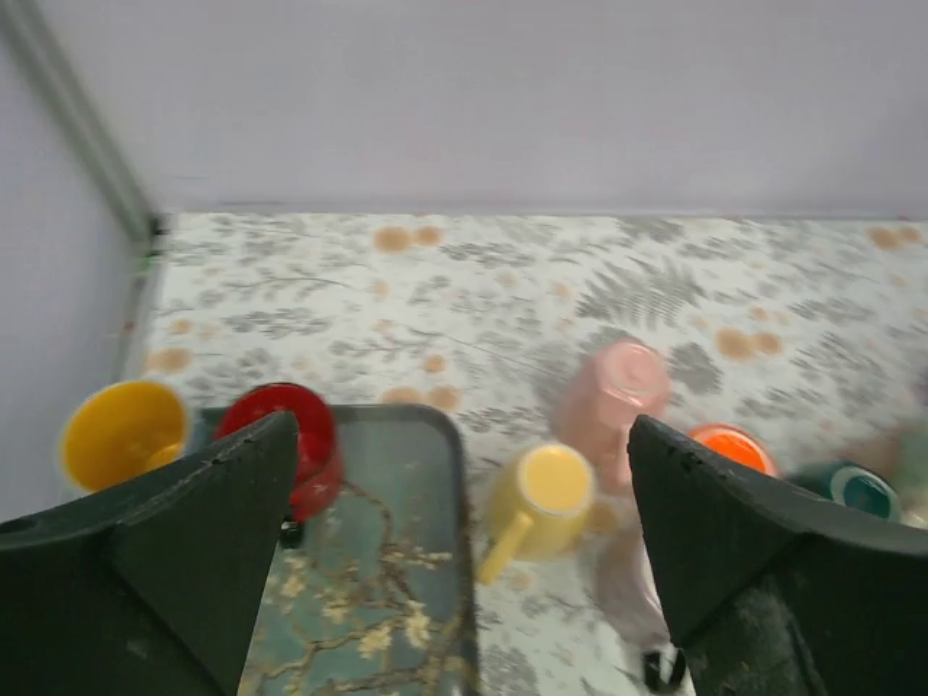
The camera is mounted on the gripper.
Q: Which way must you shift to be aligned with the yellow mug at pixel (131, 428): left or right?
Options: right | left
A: left
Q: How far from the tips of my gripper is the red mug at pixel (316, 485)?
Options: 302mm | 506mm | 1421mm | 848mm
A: 302mm
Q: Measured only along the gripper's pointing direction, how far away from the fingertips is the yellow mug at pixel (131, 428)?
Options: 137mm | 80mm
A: 137mm
